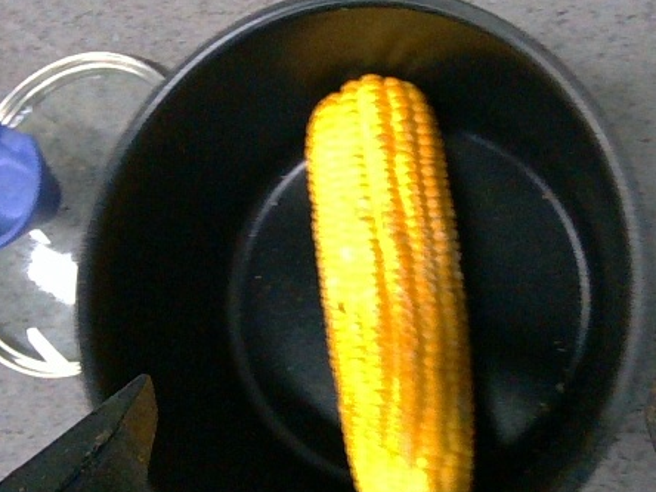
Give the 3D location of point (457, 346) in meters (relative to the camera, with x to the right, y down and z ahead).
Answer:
(0.042, 0.033, 0.191)

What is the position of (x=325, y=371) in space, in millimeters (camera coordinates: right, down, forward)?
(-1, 53, 247)

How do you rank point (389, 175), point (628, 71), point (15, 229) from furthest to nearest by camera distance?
point (15, 229) → point (628, 71) → point (389, 175)

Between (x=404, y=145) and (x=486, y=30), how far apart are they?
57 mm

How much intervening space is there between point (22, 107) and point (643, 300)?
1.112ft

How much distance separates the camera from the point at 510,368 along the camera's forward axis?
217 mm

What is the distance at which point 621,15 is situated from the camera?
230 millimetres

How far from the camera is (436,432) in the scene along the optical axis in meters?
0.181

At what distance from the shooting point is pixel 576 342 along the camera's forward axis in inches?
8.28

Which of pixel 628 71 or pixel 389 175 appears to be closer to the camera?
pixel 389 175

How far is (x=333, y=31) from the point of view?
188 millimetres

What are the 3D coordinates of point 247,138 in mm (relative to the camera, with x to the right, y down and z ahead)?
(-32, -43, 239)

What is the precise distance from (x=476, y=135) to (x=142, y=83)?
0.183 metres

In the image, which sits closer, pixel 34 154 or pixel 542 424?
pixel 542 424

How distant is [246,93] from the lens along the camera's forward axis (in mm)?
217

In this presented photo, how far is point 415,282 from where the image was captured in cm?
19.4

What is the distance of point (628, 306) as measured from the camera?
0.460 ft

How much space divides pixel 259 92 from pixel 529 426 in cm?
15.7

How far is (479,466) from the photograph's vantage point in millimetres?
212

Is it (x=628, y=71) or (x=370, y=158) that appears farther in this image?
(x=628, y=71)

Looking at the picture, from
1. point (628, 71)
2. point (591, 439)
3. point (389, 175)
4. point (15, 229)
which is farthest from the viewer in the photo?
point (15, 229)

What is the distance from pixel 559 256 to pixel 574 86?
3.47 inches

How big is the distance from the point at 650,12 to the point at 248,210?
7.19 inches
